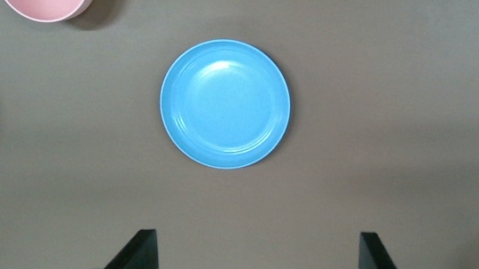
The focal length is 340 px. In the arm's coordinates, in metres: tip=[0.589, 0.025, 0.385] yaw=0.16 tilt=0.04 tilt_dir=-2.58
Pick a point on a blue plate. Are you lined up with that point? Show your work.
Blue plate: pixel (225, 95)
Where the gripper would land: (283, 122)
Gap right in the image ≈ -0.089 m
Gap up in the image ≈ 0.042 m
Image right, in the arm's axes = (cos(yaw), sin(yaw)) = (cos(0.16), sin(0.16)) = (0.987, 0.159)
Image up, in the arm's axes = (-sin(yaw), cos(yaw)) = (-0.159, 0.987)
Move = gap right * image right + gap up * image up = -0.089 * (0.987, 0.159) + 0.042 * (-0.159, 0.987) = (-0.095, 0.027) m
New position = tip + move = (0.589, 0.025) + (-0.095, 0.027) = (0.494, 0.052) m
Distance to move = sqrt((-0.095)^2 + 0.027^2) = 0.099 m
Lined up (within 0.02 m)? 0.099 >= 0.02, so no
